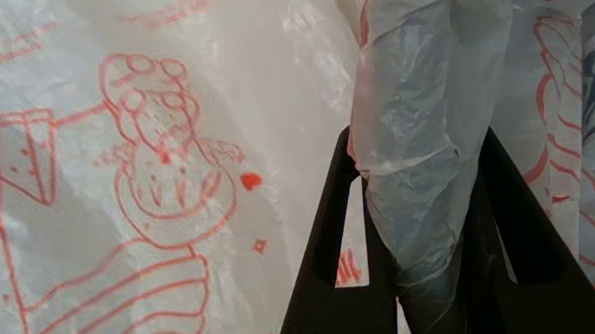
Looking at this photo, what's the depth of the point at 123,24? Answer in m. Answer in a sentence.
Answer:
Its depth is about 0.429 meters.
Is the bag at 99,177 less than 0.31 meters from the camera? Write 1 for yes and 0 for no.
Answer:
0
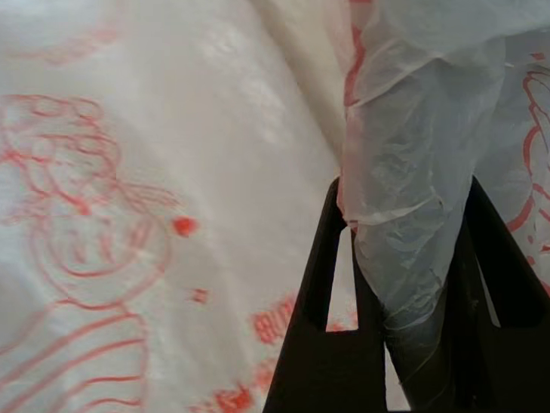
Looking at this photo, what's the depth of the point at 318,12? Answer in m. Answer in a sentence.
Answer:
Its depth is about 0.371 meters.
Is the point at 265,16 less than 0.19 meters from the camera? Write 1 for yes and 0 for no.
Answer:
0
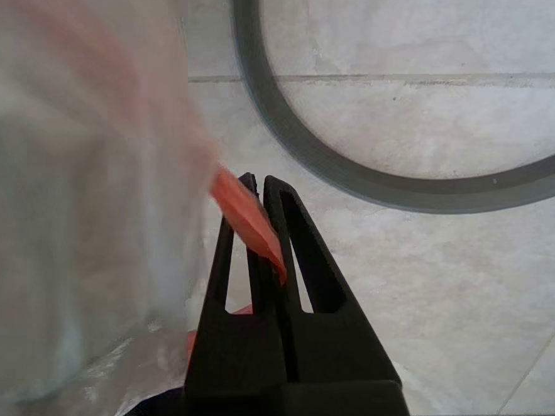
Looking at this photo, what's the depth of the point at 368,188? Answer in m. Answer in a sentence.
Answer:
Its depth is about 0.288 meters.
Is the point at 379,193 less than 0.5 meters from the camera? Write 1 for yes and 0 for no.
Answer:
1
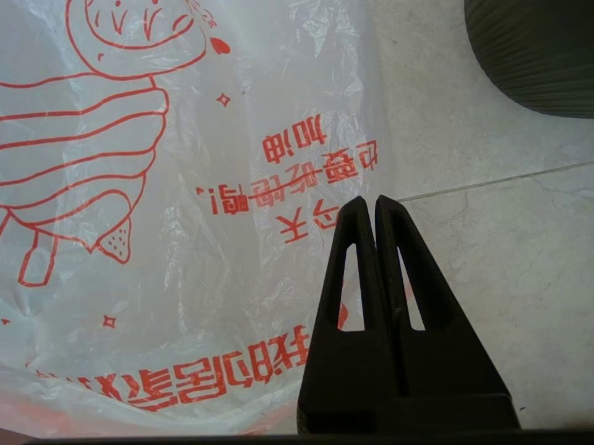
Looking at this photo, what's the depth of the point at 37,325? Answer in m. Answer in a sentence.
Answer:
Its depth is about 0.268 meters.
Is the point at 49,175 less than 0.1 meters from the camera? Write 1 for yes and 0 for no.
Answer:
0
